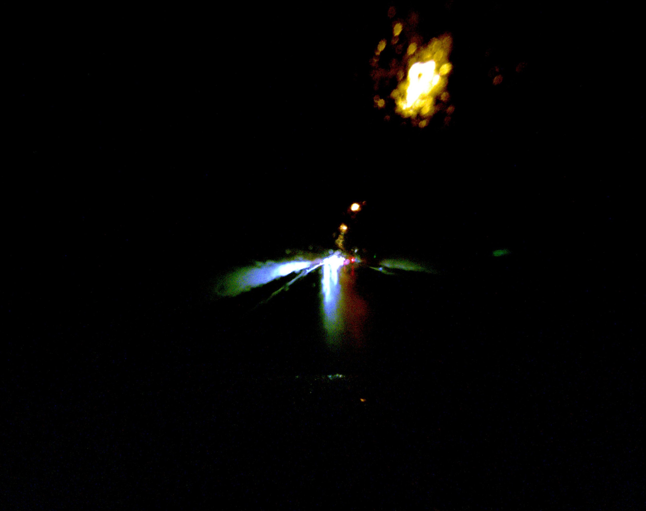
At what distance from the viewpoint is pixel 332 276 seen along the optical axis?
1859 cm

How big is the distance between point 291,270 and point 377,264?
14.5m

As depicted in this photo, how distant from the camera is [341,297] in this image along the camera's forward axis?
360 inches

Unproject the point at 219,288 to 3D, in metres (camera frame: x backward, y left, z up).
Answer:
(-7.31, 3.37, -0.99)

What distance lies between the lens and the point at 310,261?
39339 millimetres

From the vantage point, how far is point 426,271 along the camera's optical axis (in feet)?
50.4

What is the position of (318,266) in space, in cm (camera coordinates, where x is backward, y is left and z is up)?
(-3637, 97, -140)

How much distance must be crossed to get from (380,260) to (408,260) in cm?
1087

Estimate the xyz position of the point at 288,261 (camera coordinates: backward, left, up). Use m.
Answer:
(-20.48, 3.23, -0.27)

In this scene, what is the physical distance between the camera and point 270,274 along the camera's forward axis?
13.6 meters

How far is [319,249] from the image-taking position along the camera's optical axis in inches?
2267

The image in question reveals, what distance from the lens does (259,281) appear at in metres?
11.5

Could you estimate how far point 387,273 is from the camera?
777 inches

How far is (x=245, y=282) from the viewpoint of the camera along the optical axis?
9.65 metres
